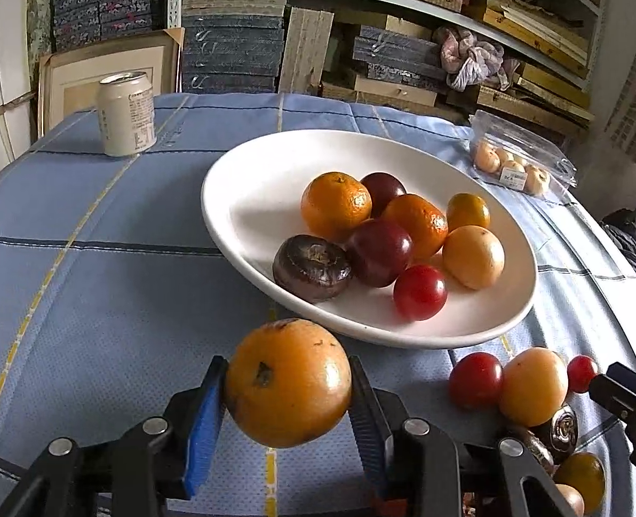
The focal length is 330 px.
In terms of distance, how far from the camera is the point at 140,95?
0.272 meters

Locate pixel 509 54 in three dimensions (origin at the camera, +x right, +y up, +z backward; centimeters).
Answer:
(87.2, 91.8, -106.7)

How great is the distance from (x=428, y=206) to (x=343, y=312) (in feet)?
0.306

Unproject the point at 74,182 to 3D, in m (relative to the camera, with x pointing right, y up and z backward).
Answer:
(-0.240, 0.082, -0.256)

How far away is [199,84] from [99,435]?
1.324m

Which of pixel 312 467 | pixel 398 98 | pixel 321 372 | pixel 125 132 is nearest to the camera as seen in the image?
pixel 321 372

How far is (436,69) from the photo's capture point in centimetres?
112.0

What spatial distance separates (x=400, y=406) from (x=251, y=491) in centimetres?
8.0

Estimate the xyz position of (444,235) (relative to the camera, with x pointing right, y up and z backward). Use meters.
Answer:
(0.085, 0.017, -0.209)

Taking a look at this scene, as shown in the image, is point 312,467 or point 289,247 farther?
point 289,247

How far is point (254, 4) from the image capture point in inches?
36.98

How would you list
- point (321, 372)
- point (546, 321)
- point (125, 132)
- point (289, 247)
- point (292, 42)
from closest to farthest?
point (321, 372) < point (289, 247) < point (546, 321) < point (125, 132) < point (292, 42)

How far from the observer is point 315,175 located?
0.973 ft

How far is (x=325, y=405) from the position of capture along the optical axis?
0.090m

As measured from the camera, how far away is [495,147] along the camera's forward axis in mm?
437

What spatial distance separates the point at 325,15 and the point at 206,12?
44.6 centimetres

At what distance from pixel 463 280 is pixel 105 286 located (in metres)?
0.235

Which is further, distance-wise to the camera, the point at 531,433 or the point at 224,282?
the point at 224,282

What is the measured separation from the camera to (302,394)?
8.9cm

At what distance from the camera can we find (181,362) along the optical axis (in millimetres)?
151

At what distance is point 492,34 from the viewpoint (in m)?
0.989

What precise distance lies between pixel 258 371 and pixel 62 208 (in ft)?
0.839

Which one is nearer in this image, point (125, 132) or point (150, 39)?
point (125, 132)
